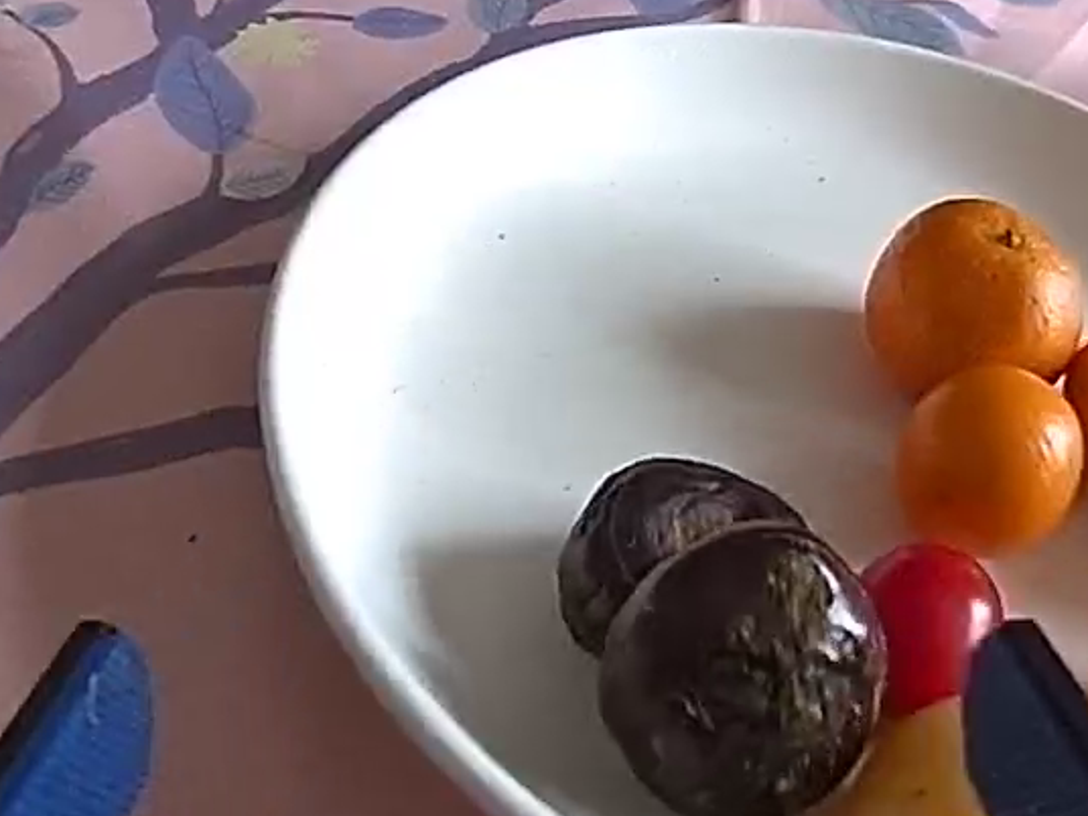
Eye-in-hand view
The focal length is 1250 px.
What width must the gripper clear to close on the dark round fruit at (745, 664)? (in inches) 1.6 inches
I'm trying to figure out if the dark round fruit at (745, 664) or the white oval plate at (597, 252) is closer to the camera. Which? the dark round fruit
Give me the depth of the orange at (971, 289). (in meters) 0.238 meters
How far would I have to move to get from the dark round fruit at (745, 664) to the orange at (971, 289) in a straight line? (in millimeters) 107 millimeters
